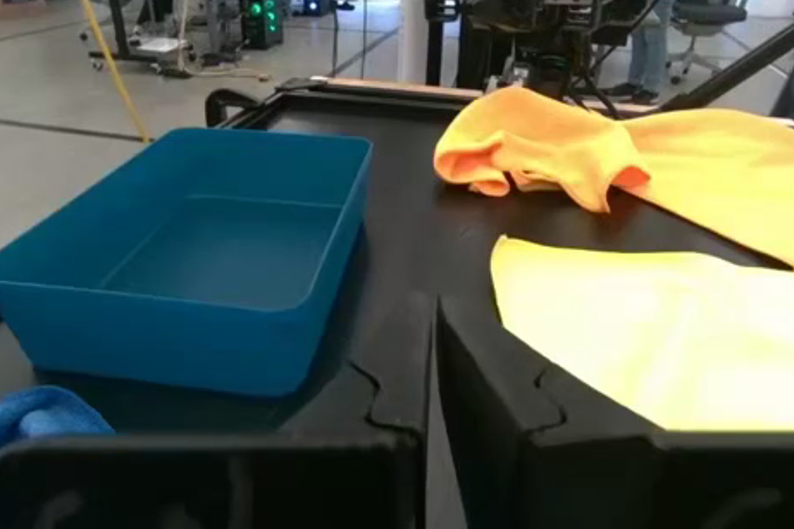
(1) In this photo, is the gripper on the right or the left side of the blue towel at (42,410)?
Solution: right
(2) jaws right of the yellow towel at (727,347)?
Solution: no
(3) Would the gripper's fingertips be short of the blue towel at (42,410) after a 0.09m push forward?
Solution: yes
